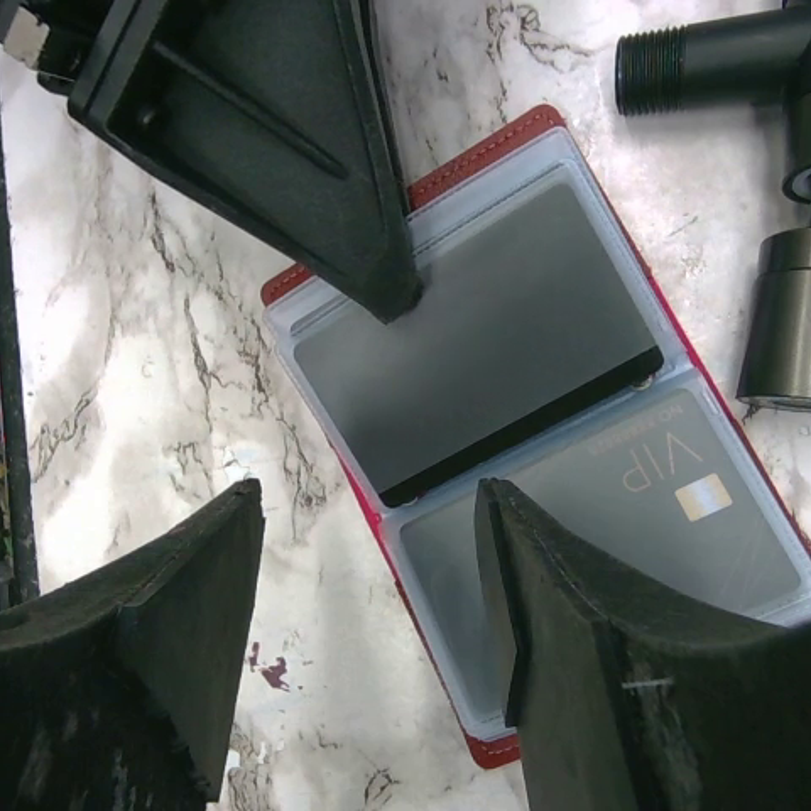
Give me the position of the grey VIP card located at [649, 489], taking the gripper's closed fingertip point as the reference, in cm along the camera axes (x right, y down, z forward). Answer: (6.9, 0.0, 1.7)
